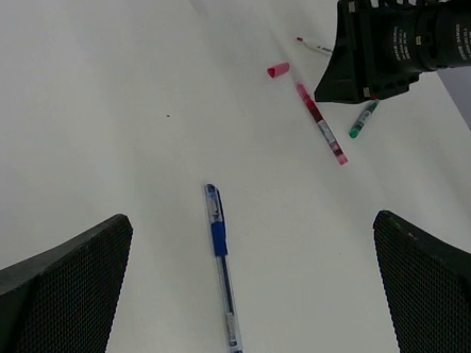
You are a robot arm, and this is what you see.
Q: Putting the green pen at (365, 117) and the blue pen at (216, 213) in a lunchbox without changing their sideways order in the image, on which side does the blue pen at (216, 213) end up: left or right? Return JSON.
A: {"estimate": "left"}
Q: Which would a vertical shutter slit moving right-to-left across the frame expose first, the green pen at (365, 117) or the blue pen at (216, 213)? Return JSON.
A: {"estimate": "the green pen"}
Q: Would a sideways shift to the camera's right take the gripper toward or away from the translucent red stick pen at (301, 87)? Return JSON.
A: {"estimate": "toward"}
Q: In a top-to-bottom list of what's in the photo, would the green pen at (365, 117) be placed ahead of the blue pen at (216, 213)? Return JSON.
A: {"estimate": "yes"}
